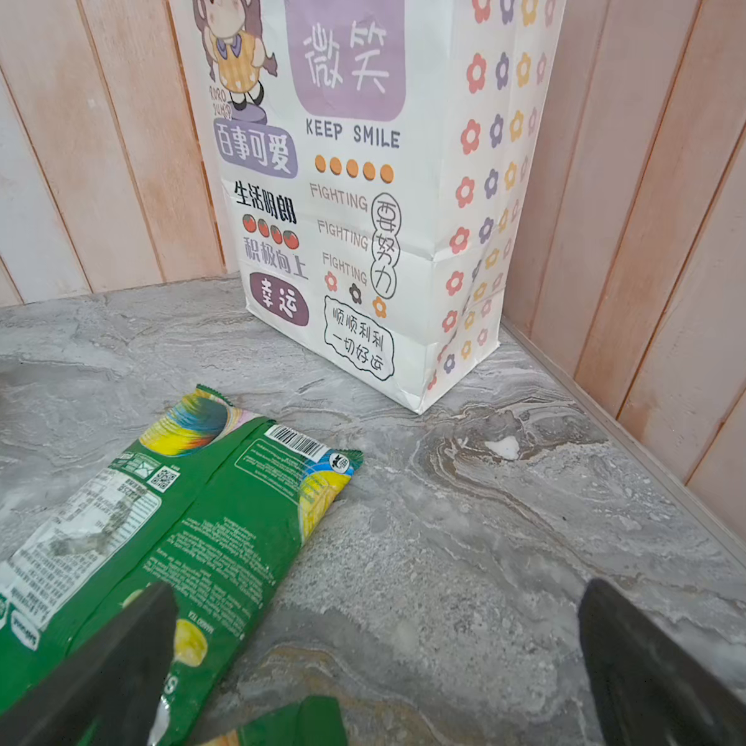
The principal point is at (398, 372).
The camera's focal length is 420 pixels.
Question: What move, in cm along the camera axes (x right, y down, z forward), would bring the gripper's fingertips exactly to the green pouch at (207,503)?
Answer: -8.7, 1.3, 11.4

